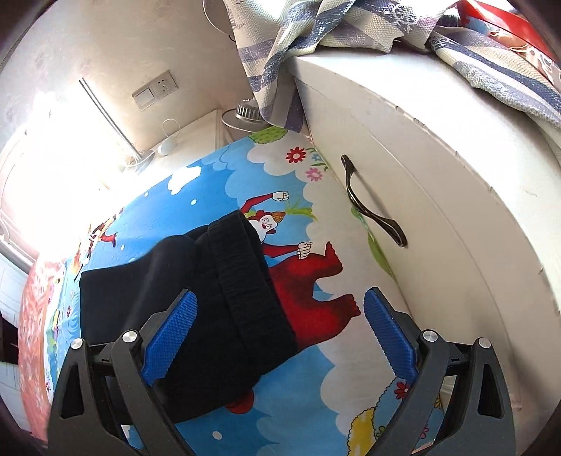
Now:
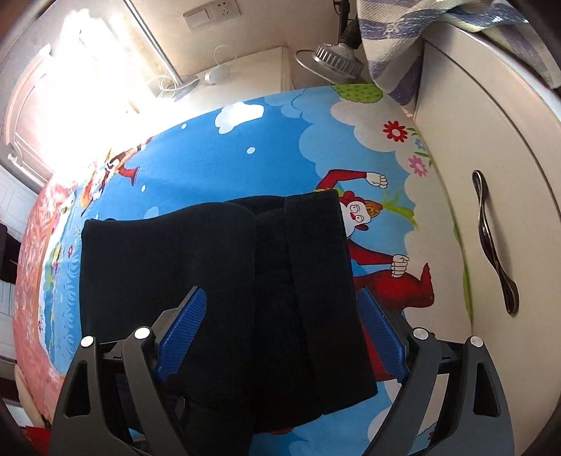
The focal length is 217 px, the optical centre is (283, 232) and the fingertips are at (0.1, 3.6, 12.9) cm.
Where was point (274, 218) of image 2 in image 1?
[203, 239]
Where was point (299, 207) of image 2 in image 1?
[218, 227]
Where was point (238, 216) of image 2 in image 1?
[183, 243]
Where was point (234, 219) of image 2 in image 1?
[180, 246]
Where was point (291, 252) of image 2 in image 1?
[216, 260]
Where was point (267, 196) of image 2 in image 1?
[199, 227]
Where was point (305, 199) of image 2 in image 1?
[220, 221]
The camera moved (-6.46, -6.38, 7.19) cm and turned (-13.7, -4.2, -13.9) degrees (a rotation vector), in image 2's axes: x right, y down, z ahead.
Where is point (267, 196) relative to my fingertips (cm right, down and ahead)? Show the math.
In image 1: (199, 227)
Lens distortion: too large to triangulate
Depth: about 19.9 cm
Right of the camera = (x - centre x) * depth / focal length = (267 - 283) * 19.9 / 217 = -1.5 cm
Down from the camera = (y - centre y) * depth / focal length = (196 - 232) * 19.9 / 217 = -3.3 cm
From the fingertips = (right, down, depth) - fingertips = (-1.5, -3.3, 19.9) - (0.1, 3.6, 12.9) = (-1.6, -6.9, 7.0) cm
Between the fingers? no
